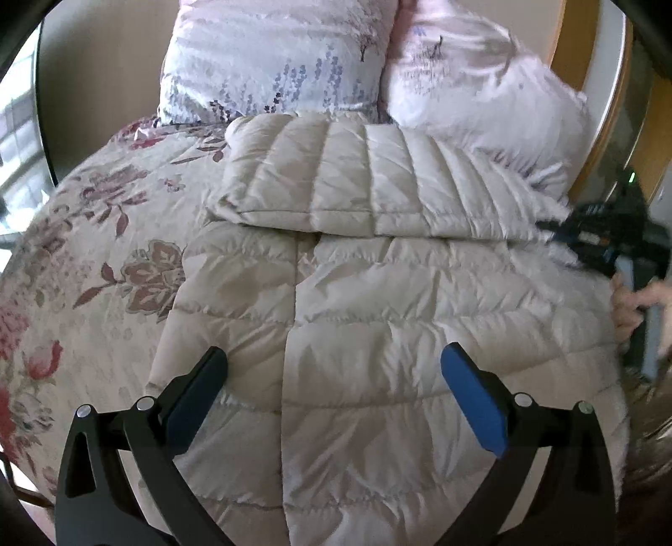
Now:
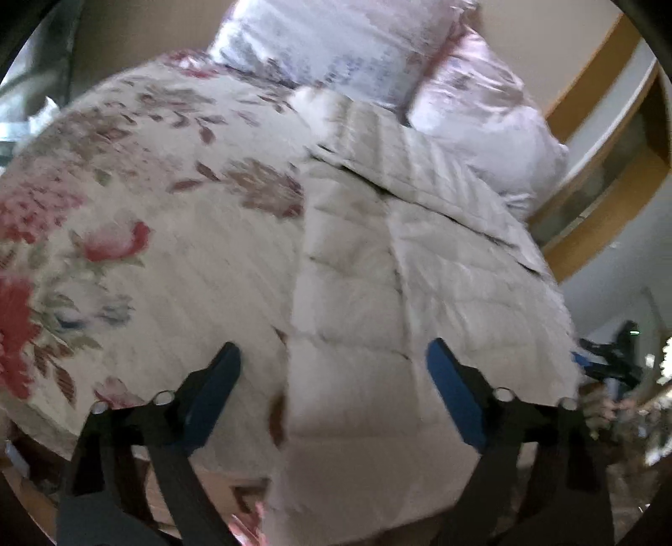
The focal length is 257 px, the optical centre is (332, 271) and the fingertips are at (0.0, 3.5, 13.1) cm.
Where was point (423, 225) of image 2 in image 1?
[364, 277]
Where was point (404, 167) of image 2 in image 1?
[353, 186]
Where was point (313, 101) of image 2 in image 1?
[235, 137]
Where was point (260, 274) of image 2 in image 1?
[130, 390]
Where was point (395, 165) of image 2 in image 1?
[336, 188]
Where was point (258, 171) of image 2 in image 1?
[157, 256]
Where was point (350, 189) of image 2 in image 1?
[237, 257]
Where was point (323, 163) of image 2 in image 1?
[222, 225]
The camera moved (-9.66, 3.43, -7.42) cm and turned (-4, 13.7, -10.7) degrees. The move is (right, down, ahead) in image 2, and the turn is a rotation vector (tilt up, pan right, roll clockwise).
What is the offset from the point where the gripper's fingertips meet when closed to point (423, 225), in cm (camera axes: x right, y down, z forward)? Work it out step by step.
In image 1: (364, 277)
Lens distortion: small
With the camera's turn undone = (364, 277) rotated by (4, -13.7, 10.7) degrees = (303, 259)
Shift in x = 303 - 423 = -120 px
Pixels from centre = 303 - 332 = -29 px
Depth = (focal length * move right - pixels from centre * move ahead) / shift = (257 * (-9.66) - (-29) * (-7.42)) / (-120) = (-2482.62 - 215.18) / (-120) = -2697.8 / (-120) = 22.5 cm
Right of the camera ≈ 8.4 cm
Down from the camera ≈ -4.3 cm
From the fingertips = (right, down, depth) - fingertips = (8.4, -4.3, 22.5) - (0.0, 3.5, 13.1) = (8.4, -7.8, 9.4) cm
Would closing now pinch that exact spot? no
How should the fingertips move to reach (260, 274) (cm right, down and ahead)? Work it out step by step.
In image 1: (130, 390)
Lens distortion: too large to triangulate
Depth ≈ 14.4 cm
Right of the camera = (x - centre x) * depth / focal length = (260 - 332) * 14.4 / 257 = -4.0 cm
Down from the camera = (y - centre y) * depth / focal length = (274 - 271) * 14.4 / 257 = 0.2 cm
From the fingertips = (right, down, depth) - fingertips = (-4.0, 0.2, 14.4) - (0.0, 3.5, 13.1) = (-4.0, -3.3, 1.3) cm
Would closing now pinch that exact spot? no
